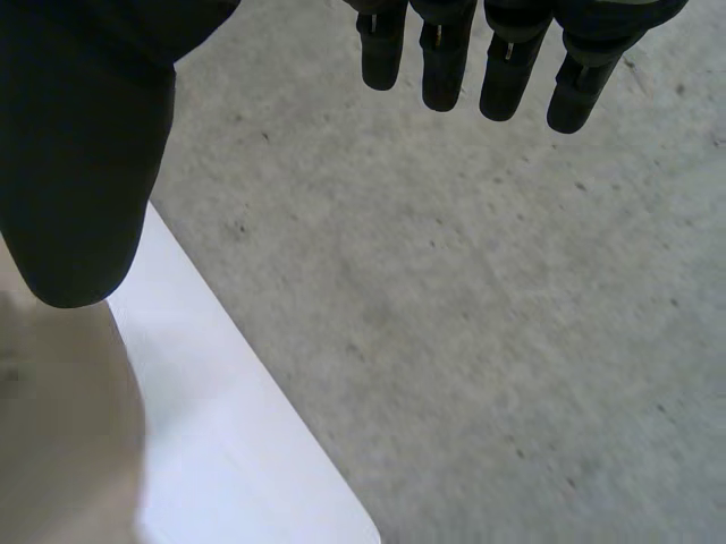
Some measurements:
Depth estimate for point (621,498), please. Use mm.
561 millimeters
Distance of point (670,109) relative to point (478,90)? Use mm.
222 millimeters
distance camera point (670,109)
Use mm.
512 millimeters
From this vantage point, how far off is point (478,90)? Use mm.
524 millimeters
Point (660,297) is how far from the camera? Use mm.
533 millimeters
